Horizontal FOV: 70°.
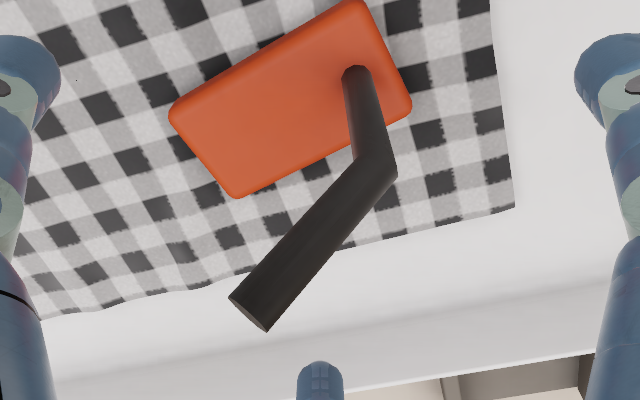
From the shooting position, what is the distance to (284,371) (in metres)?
0.266

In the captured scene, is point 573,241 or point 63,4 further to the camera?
point 573,241

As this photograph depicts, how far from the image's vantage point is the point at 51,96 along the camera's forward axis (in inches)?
4.22

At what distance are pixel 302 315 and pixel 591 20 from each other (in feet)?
0.688

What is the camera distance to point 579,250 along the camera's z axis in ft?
0.826

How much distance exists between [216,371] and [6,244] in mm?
233

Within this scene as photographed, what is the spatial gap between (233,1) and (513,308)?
0.707 feet

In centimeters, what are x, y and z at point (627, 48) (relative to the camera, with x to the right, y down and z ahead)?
(6.7, -3.3, 9.9)

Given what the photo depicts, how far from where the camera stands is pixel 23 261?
249mm

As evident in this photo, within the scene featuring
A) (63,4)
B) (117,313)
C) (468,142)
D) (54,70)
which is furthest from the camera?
(117,313)

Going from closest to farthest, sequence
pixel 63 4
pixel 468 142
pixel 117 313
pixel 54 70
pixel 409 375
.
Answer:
pixel 54 70
pixel 63 4
pixel 468 142
pixel 409 375
pixel 117 313

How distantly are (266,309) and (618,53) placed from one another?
0.094m

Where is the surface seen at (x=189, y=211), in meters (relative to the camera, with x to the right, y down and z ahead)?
(-0.065, 0.006, 0.227)

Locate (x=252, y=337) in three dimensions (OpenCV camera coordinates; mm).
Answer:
(-43, 87, 289)

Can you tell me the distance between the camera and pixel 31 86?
3.78 inches

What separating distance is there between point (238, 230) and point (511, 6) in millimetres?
160

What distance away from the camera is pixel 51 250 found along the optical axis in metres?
0.242

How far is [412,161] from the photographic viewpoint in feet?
0.706

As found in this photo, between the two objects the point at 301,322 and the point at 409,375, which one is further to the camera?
the point at 301,322

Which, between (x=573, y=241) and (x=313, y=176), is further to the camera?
(x=573, y=241)

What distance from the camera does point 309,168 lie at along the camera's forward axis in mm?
217

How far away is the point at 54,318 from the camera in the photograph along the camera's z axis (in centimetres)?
28.0

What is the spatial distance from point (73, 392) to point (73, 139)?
183mm
